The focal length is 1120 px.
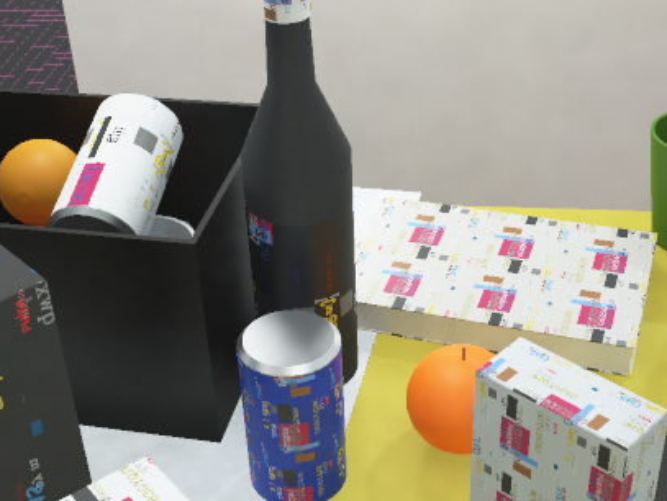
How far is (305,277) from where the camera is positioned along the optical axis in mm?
780

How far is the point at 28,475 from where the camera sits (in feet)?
2.15

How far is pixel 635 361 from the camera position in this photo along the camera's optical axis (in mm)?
862

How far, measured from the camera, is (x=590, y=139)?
1.38 metres

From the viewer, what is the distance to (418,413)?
2.483ft

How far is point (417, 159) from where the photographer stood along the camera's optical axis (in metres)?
1.43

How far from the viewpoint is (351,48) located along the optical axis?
4.442 feet

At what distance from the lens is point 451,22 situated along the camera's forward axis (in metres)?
1.32

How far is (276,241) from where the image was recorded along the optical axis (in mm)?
768

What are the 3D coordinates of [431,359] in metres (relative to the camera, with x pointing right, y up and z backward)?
(0.067, -0.075, -0.768)
